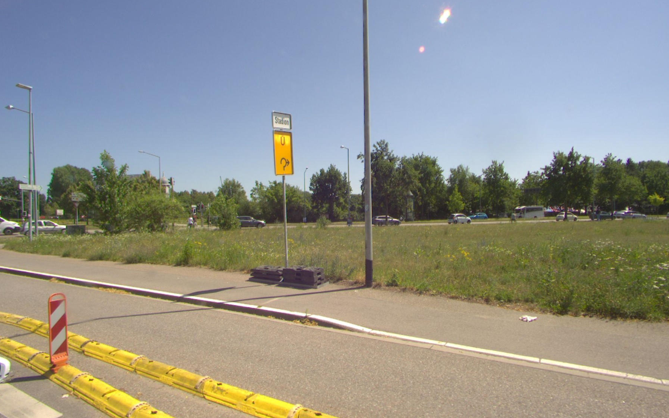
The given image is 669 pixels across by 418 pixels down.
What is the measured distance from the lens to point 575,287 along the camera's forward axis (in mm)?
5933

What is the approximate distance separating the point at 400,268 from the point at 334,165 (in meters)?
63.0

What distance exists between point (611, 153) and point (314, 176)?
4959cm

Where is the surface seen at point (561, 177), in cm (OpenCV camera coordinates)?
(3381, -457, 5490)

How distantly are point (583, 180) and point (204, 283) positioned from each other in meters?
62.6

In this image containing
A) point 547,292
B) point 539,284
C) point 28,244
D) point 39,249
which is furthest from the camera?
point 28,244

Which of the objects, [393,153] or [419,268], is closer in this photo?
[419,268]

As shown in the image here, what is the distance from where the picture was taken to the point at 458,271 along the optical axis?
8.00 metres

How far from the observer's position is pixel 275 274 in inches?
311

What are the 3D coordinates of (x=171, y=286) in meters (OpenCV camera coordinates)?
(-3.46, 1.59, 7.76)

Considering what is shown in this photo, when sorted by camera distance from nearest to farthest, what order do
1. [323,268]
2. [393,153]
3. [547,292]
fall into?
[547,292] < [323,268] < [393,153]

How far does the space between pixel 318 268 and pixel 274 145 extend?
8.39 feet

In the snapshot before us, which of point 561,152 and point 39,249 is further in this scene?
point 561,152

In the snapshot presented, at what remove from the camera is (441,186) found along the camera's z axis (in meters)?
74.4

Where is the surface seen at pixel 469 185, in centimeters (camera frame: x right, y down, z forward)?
(2855, -491, 7810)

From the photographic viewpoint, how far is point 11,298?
7.22m

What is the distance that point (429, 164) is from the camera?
2927 inches

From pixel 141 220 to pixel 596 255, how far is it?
1088 inches

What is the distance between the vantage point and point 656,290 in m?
5.44

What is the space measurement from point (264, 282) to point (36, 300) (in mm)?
4313

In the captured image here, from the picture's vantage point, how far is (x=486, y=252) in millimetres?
11925

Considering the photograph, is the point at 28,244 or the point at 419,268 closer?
the point at 419,268

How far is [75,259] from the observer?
511 inches
